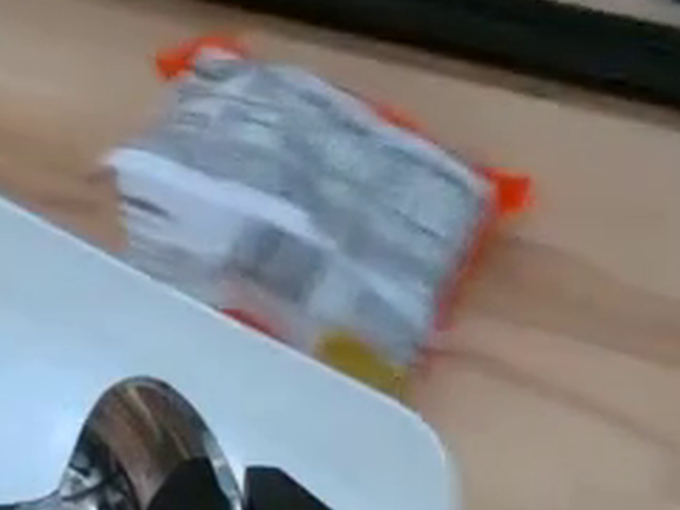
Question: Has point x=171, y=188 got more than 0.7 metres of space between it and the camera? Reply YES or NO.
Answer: NO

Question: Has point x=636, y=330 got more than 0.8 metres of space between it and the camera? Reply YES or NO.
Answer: NO

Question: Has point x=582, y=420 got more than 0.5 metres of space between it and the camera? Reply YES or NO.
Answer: NO

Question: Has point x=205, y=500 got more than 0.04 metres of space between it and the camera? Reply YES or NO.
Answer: YES

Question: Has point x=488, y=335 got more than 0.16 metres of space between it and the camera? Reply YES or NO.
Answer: YES

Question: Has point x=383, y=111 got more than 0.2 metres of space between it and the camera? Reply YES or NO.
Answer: YES

